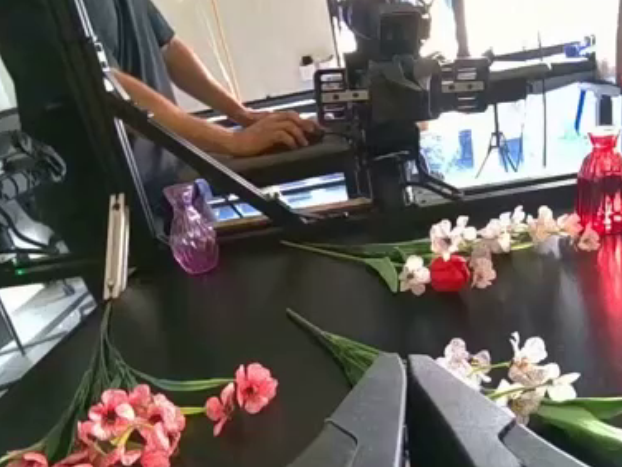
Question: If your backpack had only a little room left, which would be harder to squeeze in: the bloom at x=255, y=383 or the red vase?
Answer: the red vase

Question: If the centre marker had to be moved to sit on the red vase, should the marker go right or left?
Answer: right

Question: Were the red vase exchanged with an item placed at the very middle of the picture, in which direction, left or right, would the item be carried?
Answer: right

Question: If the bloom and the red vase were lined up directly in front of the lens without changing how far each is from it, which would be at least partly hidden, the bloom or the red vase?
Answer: the red vase

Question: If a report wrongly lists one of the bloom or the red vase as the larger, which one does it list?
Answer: the bloom

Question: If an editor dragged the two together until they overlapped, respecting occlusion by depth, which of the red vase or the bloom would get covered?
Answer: the red vase

